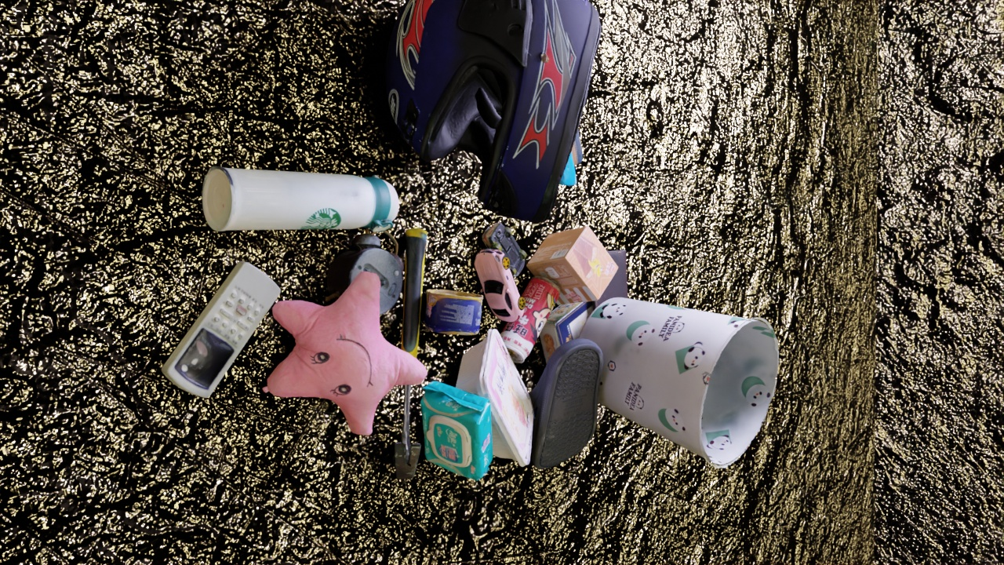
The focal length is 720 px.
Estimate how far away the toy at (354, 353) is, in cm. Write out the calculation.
Endpoints: (266, 379), (425, 379)
True span ≈ 18.5 cm
Span in pixels = 425 − 266 = 159 px
Distance from the camera = focal length × true span / span in pixels = 720 × 18.5 / 159 = 83.8 cm
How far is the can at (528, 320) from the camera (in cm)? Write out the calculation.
Endpoints: (552, 283), (512, 358)
True span ≈ 13.3 cm
Span in pixels = √((552 − 512)² + (358 − 283)²) = 85 px
Distance from the camera = focal length × true span / span in pixels = 720 × 13.3 / 85 = 112.7 cm
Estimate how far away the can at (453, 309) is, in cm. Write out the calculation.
Endpoints: (424, 312), (481, 312)
True span ≈ 7.6 cm
Span in pixels = 481 − 424 = 57 px
Distance from the camera = focal length × true span / span in pixels = 720 × 7.6 / 57 = 96.0 cm
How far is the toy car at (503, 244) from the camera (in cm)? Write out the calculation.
Endpoints: (487, 228), (524, 266)
True span ≈ 8.1 cm
Span in pixels = √((524 − 487)² + (266 − 228)²) = 53 px
Distance from the camera = focal length × true span / span in pixels = 720 × 8.1 / 53 = 110.0 cm
